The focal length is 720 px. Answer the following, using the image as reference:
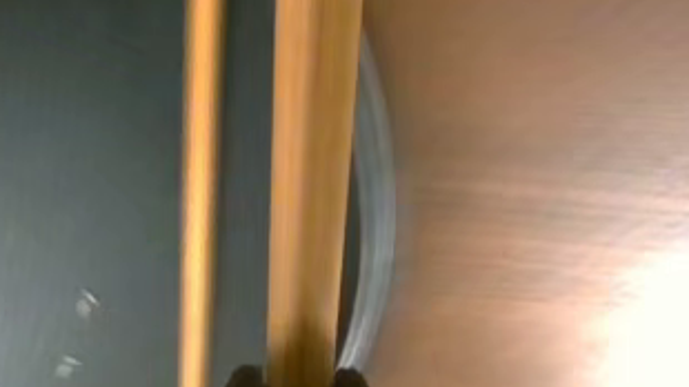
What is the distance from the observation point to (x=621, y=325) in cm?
26.5

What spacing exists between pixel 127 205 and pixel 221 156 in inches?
1.60

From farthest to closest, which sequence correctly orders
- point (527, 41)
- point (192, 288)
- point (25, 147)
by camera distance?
1. point (192, 288)
2. point (25, 147)
3. point (527, 41)

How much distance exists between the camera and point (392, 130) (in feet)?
0.782

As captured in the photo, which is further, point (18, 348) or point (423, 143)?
point (18, 348)

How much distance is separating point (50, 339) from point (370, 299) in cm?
12.9

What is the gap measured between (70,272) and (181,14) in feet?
0.363

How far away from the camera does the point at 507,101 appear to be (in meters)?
0.232

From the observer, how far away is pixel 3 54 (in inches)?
9.07

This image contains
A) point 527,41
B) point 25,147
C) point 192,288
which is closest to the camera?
point 527,41

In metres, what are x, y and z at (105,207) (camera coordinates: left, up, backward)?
(0.086, -0.005, -0.254)

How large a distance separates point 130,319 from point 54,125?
81 millimetres

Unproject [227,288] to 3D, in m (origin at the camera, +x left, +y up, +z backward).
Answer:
(0.043, -0.034, -0.265)

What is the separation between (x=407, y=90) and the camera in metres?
0.232

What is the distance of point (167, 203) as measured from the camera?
0.251m

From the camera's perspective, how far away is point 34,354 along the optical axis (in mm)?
285

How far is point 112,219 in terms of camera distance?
0.255 metres

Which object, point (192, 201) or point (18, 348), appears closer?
point (192, 201)

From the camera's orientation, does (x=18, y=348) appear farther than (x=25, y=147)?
Yes

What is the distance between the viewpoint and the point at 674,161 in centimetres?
23.7

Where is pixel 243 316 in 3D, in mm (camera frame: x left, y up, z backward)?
(38, -45, -270)

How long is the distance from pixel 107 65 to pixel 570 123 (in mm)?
150
